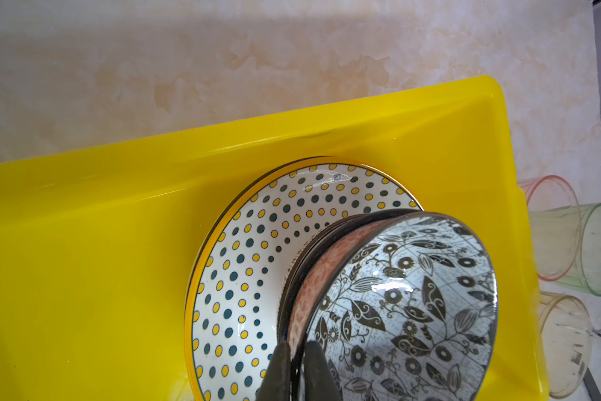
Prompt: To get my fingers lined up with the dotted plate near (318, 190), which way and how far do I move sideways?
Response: About 1.9 cm right.

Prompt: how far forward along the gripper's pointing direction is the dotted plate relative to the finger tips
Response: 11.8 cm along the approach axis.

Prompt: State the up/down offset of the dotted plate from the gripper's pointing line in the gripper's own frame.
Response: Looks like 1.8 cm up.

